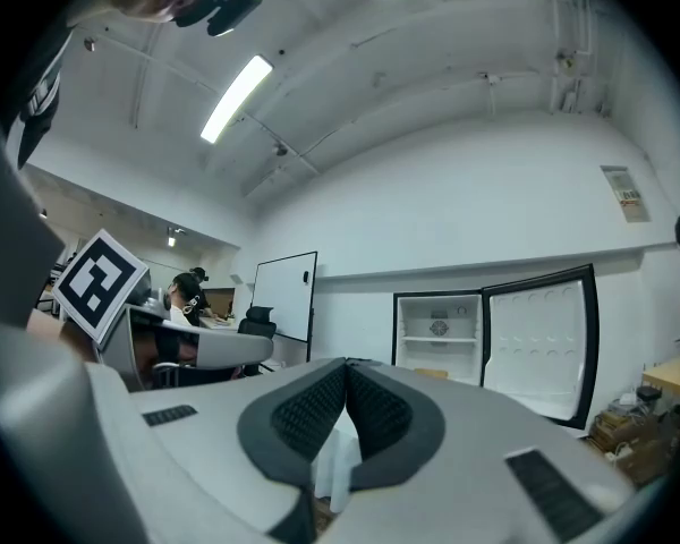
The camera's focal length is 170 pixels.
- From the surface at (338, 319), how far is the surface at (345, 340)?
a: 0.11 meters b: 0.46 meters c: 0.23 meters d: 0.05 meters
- c
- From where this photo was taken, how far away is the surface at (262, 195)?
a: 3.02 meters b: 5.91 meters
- a
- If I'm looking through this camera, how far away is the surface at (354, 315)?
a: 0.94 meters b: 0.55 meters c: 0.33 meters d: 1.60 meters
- d
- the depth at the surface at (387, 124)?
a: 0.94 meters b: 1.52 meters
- b
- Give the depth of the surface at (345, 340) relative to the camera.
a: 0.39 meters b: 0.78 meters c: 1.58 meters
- c
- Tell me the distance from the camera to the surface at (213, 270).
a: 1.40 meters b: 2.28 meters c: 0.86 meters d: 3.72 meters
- d
